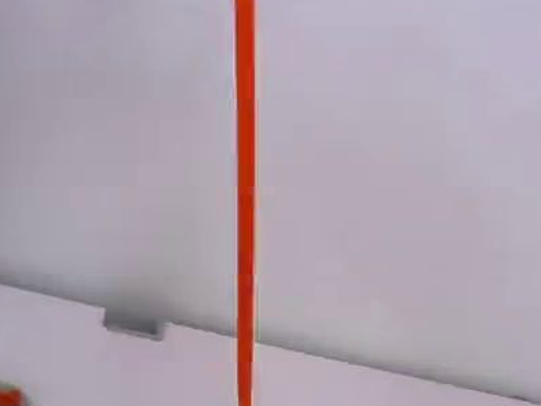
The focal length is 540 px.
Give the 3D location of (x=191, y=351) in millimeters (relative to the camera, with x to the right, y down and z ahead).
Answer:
(-87, 163, 582)

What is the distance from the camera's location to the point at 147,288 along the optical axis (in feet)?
2.00

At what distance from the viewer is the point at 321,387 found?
61.2cm

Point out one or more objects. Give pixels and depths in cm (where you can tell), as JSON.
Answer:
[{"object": "small grey bracket", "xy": [134, 324], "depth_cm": 59.1}, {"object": "strap", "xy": [243, 163]}]

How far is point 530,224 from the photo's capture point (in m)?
0.62

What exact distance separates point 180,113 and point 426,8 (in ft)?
0.81

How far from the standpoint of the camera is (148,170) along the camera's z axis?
54.4 centimetres

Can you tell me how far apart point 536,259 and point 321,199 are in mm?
292

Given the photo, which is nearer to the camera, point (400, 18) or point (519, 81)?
point (400, 18)

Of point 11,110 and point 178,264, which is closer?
point 11,110

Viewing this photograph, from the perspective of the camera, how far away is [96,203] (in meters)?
0.56

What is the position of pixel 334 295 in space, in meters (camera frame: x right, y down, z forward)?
(0.078, 0.112, 0.642)

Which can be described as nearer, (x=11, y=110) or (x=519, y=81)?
(x=11, y=110)

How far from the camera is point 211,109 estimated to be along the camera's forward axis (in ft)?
1.71

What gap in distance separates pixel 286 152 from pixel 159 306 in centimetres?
23.5

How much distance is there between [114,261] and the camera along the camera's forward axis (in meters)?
0.59

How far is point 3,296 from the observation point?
21.53 inches

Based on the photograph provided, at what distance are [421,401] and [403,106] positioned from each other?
1.215ft
